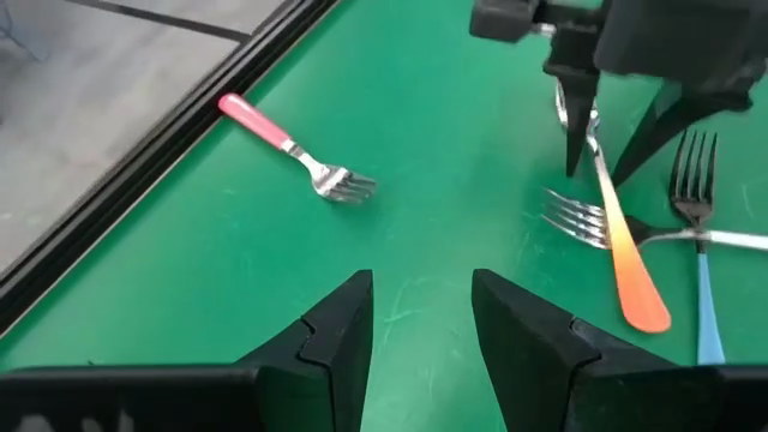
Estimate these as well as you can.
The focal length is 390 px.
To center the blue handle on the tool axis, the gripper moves 6 inches right and 3 inches down.
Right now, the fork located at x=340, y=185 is 7 inches from the gripper tips.
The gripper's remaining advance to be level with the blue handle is 2 inches.
